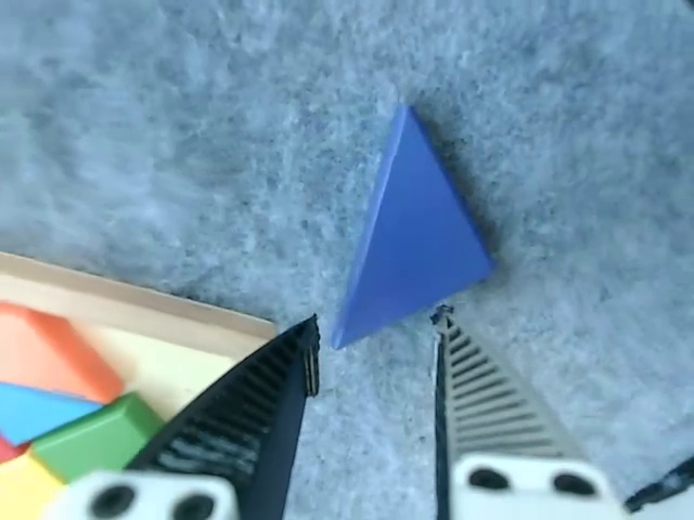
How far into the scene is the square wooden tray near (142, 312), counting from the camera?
0.124 meters
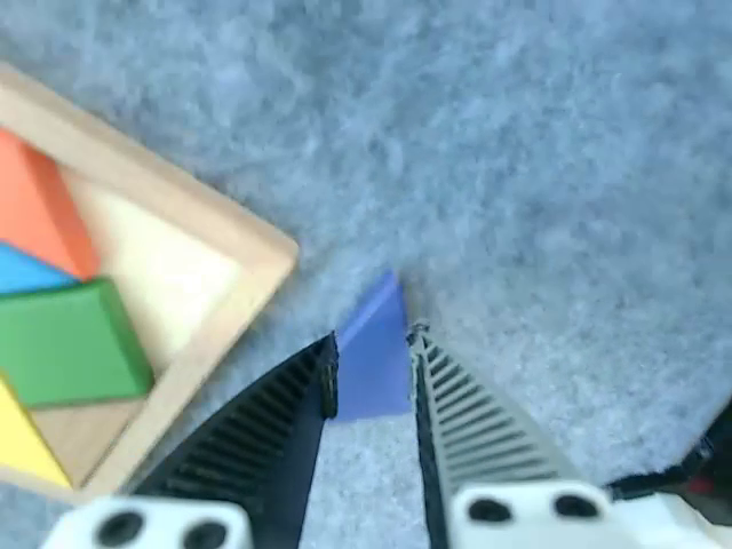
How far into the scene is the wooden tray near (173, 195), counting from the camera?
0.114 meters
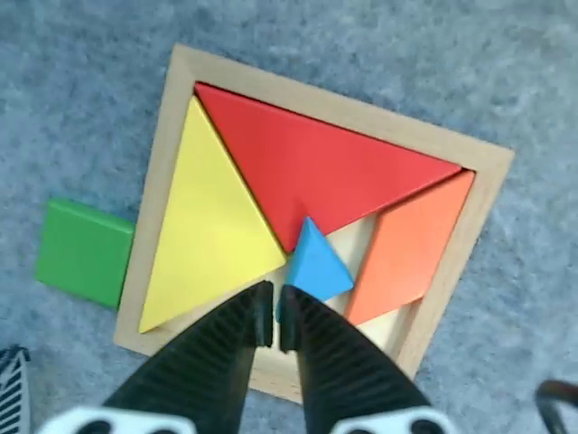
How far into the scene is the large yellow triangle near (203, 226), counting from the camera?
0.148 meters
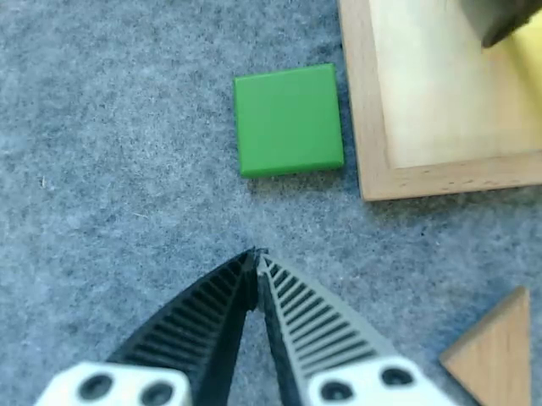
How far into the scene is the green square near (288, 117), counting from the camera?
0.124 meters
